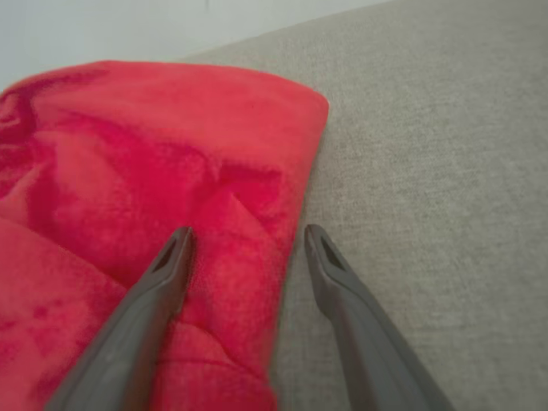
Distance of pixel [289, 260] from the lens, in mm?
roughly 110 millimetres
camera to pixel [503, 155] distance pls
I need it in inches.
roughly 4.6 inches
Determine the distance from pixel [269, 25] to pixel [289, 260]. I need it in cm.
roughly 39.3 centimetres
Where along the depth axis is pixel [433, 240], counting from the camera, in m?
roughly 0.103 metres
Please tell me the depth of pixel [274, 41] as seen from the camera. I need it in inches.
roughly 9.4 inches
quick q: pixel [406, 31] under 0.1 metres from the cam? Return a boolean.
false
